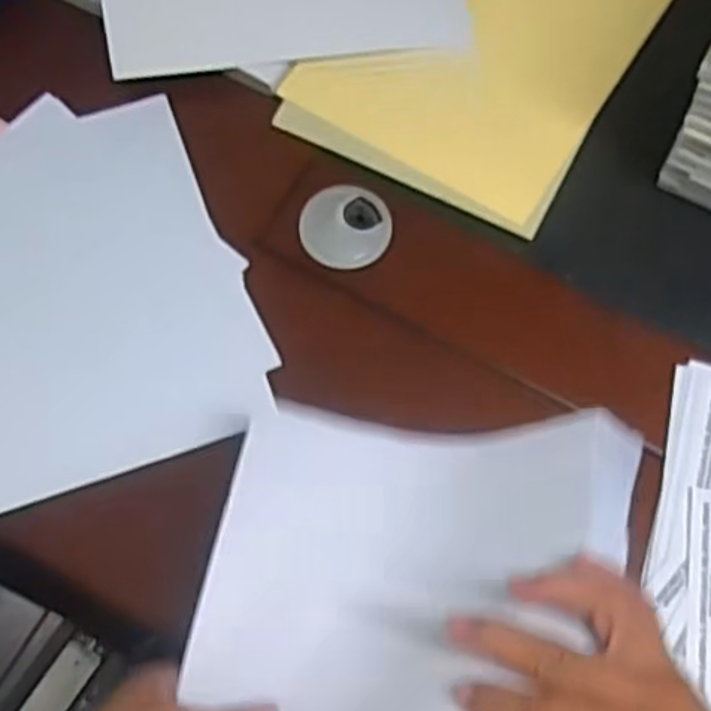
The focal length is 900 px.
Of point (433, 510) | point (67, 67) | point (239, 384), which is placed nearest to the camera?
point (433, 510)

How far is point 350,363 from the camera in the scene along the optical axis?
634mm

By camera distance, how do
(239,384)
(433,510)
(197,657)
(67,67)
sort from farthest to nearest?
(67,67)
(239,384)
(433,510)
(197,657)

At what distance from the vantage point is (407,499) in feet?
1.71

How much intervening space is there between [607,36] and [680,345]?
0.26 metres

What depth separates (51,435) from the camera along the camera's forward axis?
0.62m

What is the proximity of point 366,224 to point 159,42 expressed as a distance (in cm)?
21.6

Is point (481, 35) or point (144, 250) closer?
point (144, 250)

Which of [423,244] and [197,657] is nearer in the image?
[197,657]

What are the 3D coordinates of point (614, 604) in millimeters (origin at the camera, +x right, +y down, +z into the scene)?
(113, 109, 383)

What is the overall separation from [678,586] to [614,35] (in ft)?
1.42

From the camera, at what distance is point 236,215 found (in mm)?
675

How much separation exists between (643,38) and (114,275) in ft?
1.48

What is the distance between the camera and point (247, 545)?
49.9 cm

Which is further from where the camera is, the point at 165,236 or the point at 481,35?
the point at 481,35

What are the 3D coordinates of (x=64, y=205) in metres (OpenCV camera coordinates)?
(-0.214, -0.109, 0.672)

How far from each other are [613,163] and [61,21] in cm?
44.8

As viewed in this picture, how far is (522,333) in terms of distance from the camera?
0.62 meters

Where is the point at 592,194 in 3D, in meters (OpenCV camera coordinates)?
(0.175, -0.118, 0.678)

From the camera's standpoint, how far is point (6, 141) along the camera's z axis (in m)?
0.69

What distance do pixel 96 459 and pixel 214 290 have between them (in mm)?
146

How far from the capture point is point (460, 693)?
39.1cm

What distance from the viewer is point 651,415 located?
613 mm
